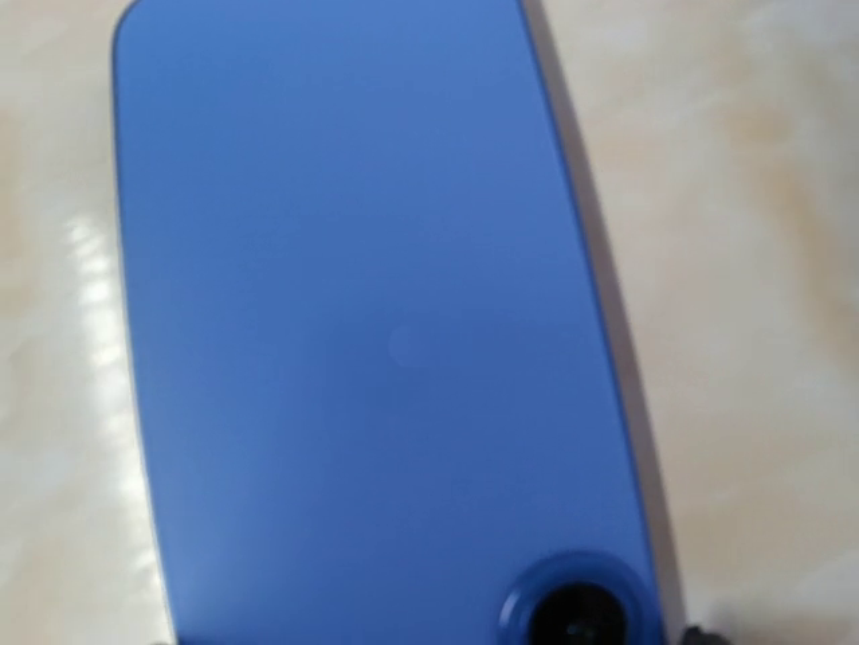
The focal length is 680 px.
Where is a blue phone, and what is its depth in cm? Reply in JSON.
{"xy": [389, 433], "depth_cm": 9.7}
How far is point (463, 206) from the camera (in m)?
0.10
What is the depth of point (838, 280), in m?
0.10
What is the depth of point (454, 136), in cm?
10.8
